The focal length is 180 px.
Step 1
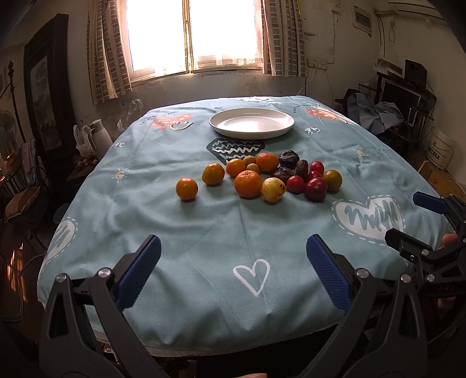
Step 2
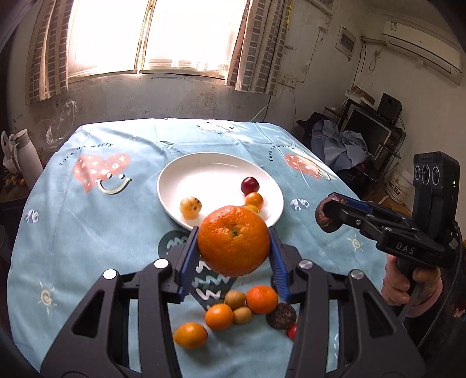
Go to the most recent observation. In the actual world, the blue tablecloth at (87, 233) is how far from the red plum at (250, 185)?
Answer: 0.328 metres or so.
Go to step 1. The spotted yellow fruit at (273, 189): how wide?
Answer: Best guess: 0.037 metres.
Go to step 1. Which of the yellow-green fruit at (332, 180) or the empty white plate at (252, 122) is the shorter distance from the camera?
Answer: The yellow-green fruit is in front.
